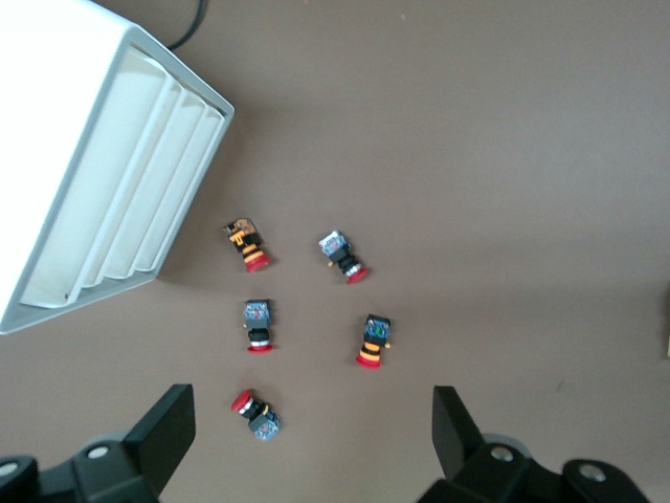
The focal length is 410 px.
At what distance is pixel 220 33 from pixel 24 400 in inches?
25.67

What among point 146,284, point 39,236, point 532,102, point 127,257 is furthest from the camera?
point 146,284

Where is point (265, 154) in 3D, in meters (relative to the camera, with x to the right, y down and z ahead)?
(-0.107, -0.149, 0.595)

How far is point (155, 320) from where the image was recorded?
62.9 centimetres

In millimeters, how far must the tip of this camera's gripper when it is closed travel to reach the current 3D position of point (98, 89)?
309

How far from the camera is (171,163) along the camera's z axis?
0.503 metres

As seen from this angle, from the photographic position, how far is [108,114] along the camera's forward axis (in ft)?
1.149

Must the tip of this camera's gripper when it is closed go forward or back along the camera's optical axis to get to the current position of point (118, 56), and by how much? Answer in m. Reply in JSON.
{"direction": "forward", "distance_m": 0.156}

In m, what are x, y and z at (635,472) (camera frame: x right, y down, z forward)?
(0.474, 0.343, 0.641)

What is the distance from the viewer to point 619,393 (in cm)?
62.7

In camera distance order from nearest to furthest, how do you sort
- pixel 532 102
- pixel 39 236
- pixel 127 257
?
pixel 39 236 → pixel 127 257 → pixel 532 102

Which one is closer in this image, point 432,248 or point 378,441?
point 432,248

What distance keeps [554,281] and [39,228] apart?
2.101 feet

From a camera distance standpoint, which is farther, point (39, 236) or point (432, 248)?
point (432, 248)

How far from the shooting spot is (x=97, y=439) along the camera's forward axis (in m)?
0.656

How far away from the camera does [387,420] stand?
64.1cm

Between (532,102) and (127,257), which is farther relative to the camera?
(532,102)

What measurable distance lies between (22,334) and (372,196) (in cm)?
59.1

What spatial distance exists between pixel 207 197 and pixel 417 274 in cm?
33.4

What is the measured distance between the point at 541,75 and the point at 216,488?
2.661ft

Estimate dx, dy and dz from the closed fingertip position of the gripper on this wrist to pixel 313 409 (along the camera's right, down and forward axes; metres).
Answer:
(-0.029, 0.180, 0.477)

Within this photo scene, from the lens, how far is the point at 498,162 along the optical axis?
0.590 metres

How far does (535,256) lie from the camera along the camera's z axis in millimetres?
605

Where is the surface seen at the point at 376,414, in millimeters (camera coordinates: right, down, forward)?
(60, 250, 640)

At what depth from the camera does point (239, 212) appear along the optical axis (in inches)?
23.86

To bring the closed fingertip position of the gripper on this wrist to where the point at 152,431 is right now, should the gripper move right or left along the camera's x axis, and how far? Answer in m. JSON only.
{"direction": "left", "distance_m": 0.044}

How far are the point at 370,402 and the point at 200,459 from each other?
0.293 metres
